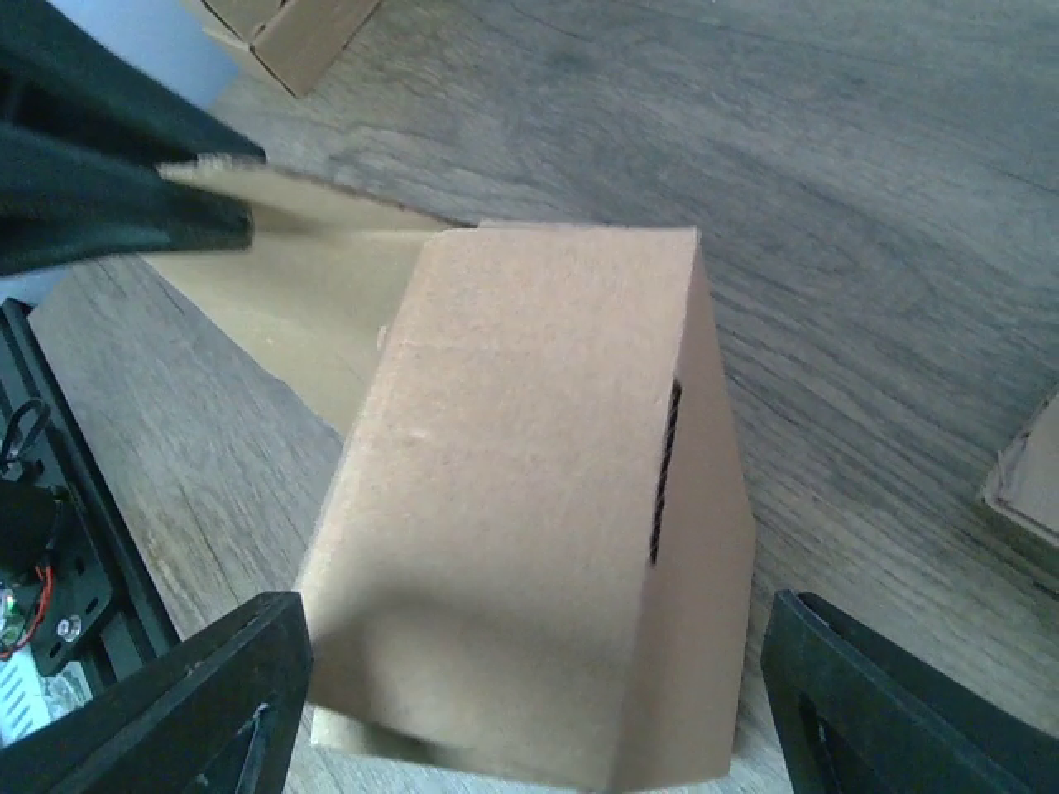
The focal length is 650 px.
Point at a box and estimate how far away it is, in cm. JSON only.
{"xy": [531, 561], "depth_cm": 10.0}
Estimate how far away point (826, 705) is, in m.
0.08
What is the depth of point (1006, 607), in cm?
22.1
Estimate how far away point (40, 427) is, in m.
0.49
